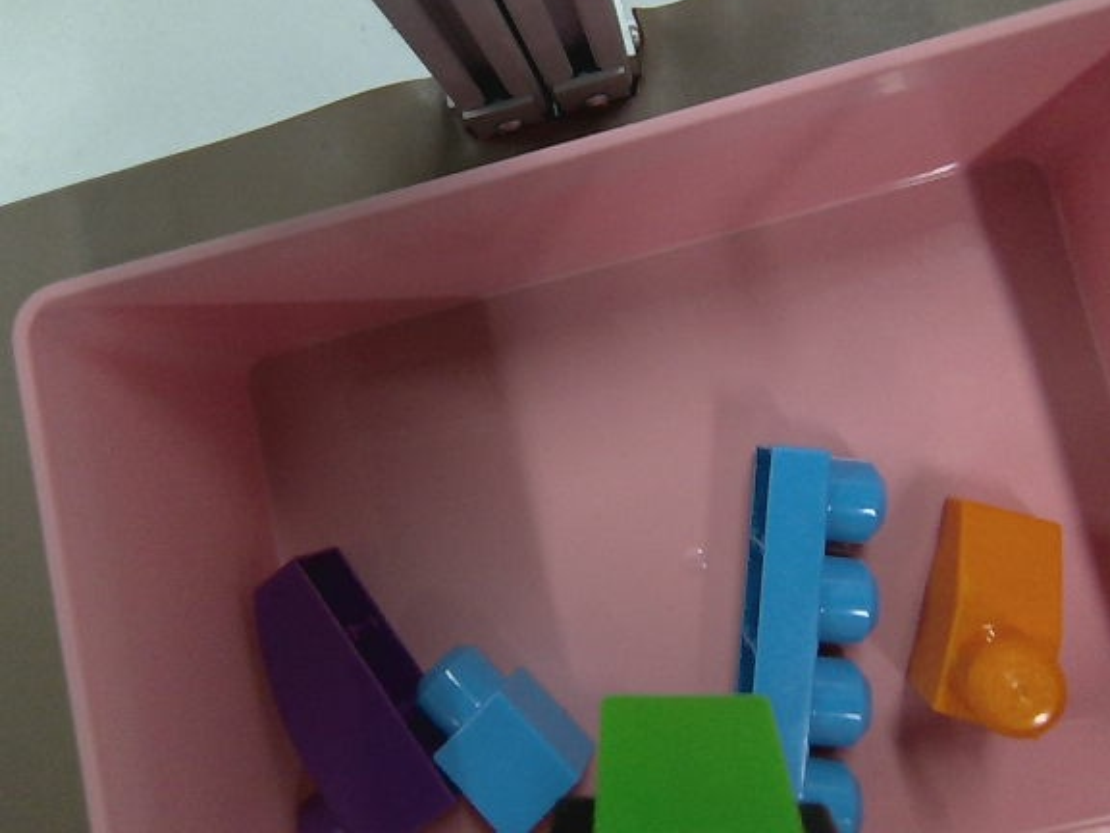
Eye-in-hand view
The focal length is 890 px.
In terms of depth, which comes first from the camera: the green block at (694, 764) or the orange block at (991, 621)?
The green block.
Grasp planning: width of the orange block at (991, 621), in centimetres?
~4.2 centimetres.
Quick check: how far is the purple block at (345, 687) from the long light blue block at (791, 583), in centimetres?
~14.8 centimetres.
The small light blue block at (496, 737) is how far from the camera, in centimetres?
~28.2 centimetres.
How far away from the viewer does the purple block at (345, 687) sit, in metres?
~0.290 metres.
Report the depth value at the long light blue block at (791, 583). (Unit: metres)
~0.276 metres.
